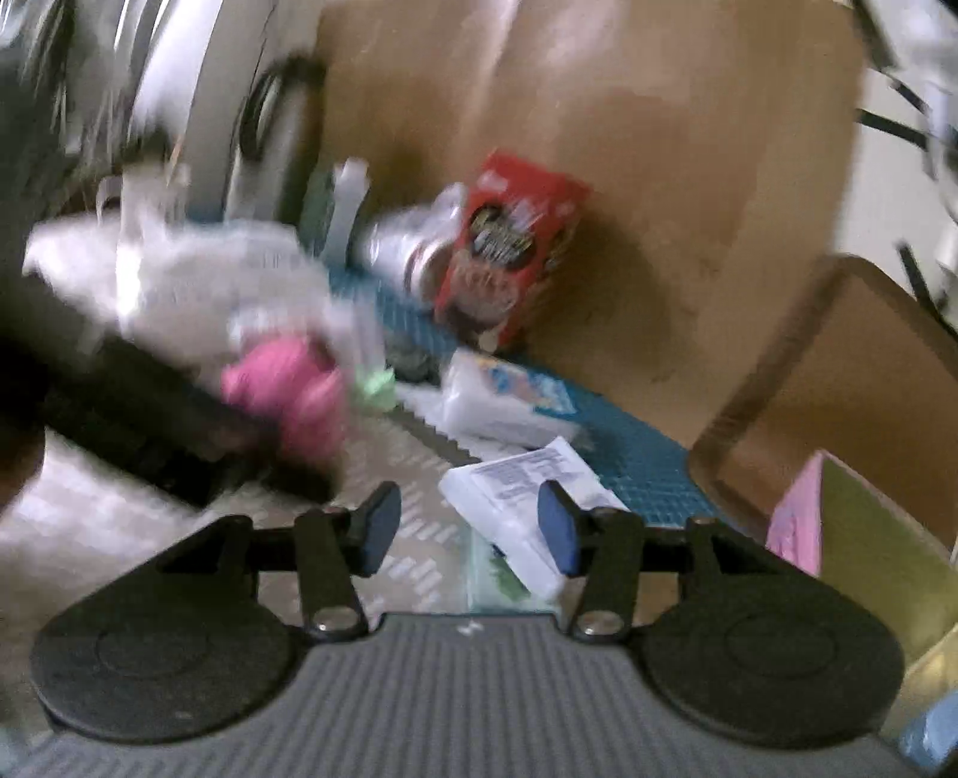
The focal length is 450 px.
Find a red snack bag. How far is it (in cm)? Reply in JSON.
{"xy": [524, 209], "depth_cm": 36.0}
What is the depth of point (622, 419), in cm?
41.1
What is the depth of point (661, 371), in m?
0.440
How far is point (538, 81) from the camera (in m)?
0.411
